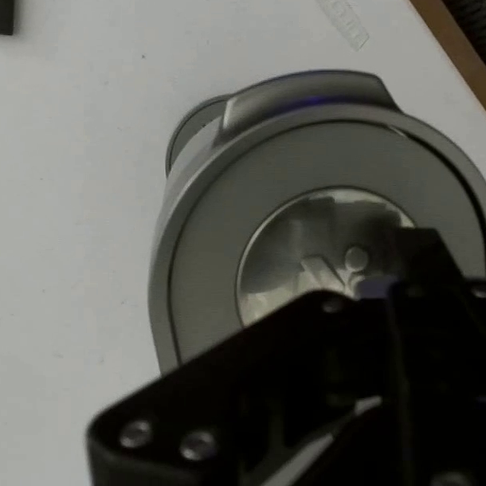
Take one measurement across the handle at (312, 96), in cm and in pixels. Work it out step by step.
True size ≈ 5.0 cm
Edge pixels: (224, 113), (383, 84)
Size in pixels = √((383 - 224)² + (113 - 84)²) = 162 px
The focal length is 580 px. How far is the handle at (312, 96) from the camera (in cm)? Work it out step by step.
Depth = focal length × true size / size in pixels = 580 × 5.0 / 162 = 17.9 cm
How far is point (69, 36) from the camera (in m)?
0.43
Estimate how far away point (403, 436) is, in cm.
7.7
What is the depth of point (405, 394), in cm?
8.7
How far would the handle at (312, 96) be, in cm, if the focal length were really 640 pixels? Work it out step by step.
Depth = focal length × true size / size in pixels = 640 × 5.0 / 162 = 19.8 cm
